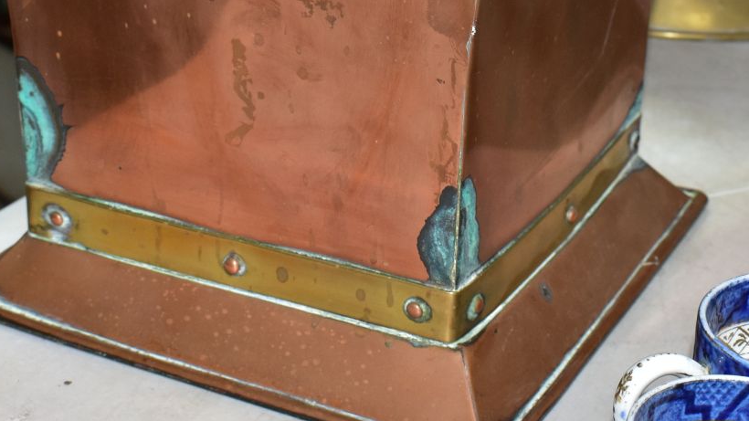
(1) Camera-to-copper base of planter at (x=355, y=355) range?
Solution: Approx. 78.4 centimetres
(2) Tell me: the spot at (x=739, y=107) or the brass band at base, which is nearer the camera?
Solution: The brass band at base
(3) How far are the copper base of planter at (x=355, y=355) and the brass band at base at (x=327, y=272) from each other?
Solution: Approx. 2.8 centimetres
